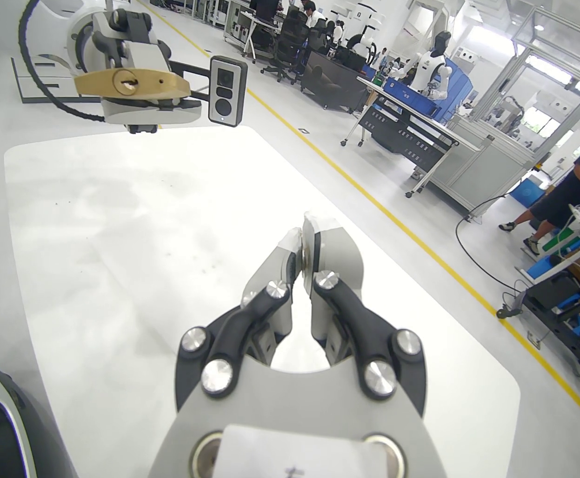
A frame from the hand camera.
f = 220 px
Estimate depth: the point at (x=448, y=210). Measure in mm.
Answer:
2667
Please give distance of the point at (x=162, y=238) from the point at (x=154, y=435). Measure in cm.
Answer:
26.8
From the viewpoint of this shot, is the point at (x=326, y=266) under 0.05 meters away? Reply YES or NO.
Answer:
NO
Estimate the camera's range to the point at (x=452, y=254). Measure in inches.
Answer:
79.0
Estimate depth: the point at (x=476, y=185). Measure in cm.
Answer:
250.8
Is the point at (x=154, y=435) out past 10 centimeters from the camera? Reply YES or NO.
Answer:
YES
